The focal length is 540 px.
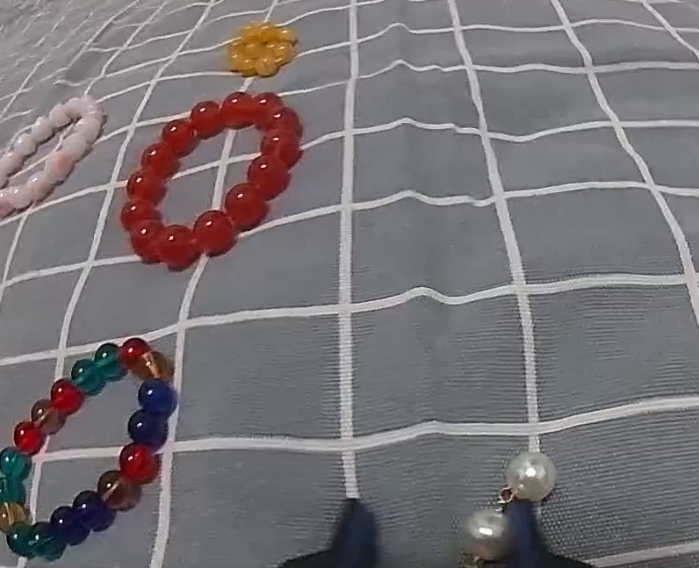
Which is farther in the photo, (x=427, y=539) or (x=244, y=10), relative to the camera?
(x=244, y=10)

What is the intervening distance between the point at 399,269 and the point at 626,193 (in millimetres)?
74

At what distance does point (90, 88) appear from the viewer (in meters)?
0.27

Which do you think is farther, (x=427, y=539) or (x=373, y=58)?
(x=373, y=58)

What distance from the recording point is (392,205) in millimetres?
163

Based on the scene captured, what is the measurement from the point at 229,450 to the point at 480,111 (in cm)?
14.1

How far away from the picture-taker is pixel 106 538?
11.6 cm

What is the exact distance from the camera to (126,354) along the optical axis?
0.15 meters

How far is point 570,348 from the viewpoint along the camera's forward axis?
12.6 cm

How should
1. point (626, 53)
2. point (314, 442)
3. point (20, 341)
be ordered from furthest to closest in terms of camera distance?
point (626, 53)
point (20, 341)
point (314, 442)

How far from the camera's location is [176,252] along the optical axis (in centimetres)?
17.2

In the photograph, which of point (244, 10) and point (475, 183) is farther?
point (244, 10)

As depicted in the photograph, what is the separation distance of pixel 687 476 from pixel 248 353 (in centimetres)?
11.4

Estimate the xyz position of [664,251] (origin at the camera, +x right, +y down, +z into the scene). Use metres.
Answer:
(0.088, -0.012, 0.135)

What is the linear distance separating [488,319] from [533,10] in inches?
6.93

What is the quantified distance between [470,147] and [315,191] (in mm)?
53

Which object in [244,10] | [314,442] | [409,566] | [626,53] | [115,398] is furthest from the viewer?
[244,10]

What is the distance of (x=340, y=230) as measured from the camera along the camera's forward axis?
0.16 metres

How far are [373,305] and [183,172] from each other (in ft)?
0.34

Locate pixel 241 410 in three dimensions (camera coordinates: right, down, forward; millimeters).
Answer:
(-27, 31, 131)

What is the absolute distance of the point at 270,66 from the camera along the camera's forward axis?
233 millimetres

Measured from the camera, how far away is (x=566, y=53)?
7.85 inches

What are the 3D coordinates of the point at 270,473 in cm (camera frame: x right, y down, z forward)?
(-1.9, 4.3, 11.9)
